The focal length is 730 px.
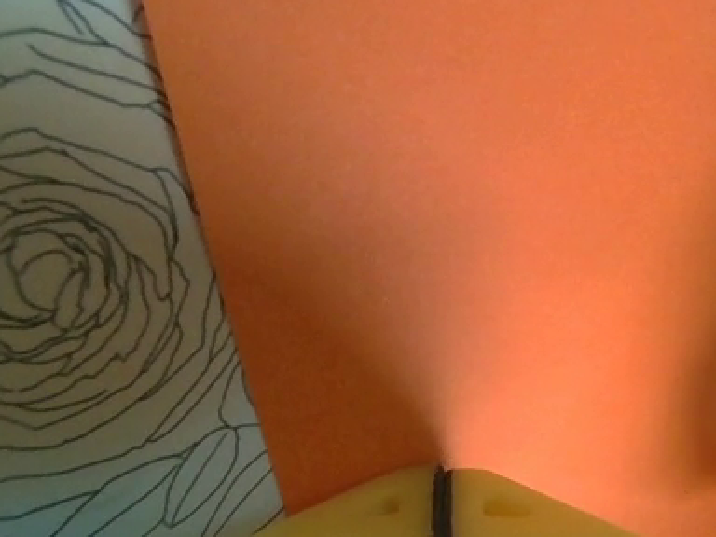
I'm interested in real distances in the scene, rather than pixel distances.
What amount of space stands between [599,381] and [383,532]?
4.5 centimetres

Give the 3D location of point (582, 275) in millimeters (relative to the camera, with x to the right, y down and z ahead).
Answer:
(30, 1, 95)

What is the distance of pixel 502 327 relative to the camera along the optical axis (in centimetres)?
9.0

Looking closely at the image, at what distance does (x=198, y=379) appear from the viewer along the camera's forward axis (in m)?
0.072

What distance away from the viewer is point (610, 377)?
10.5 cm

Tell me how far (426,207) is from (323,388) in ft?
0.073

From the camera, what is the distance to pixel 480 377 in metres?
0.091

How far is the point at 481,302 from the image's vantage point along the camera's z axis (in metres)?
0.087

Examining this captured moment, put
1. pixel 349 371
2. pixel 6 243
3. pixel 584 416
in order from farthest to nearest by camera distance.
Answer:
pixel 584 416, pixel 349 371, pixel 6 243

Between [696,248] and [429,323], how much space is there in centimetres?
5.1

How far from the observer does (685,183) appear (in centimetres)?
10.1

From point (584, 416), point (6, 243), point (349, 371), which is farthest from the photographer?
point (584, 416)

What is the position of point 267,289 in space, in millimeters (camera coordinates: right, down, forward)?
(-9, 2, 72)

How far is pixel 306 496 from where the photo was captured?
83 mm

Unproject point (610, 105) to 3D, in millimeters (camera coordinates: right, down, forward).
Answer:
(32, -21, 88)

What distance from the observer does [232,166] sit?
0.066 metres

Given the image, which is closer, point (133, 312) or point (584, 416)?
point (133, 312)

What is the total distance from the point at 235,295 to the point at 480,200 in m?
0.030

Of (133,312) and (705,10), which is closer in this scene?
(133,312)

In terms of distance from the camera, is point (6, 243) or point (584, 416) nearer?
point (6, 243)

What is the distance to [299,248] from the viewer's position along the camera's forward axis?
72 millimetres

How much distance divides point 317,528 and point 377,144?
0.131 ft
